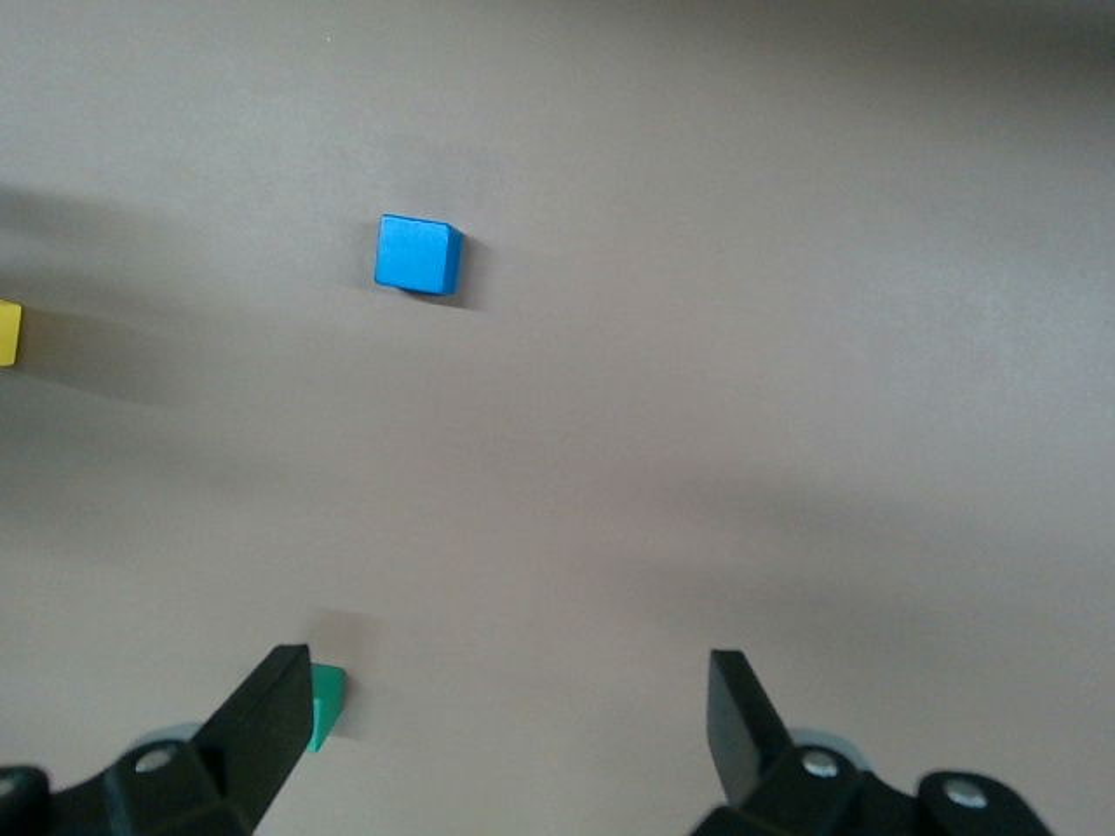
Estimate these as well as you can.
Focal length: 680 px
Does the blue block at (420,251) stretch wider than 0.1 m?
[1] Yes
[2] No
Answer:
2
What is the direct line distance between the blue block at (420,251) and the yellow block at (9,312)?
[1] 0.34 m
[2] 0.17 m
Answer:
1
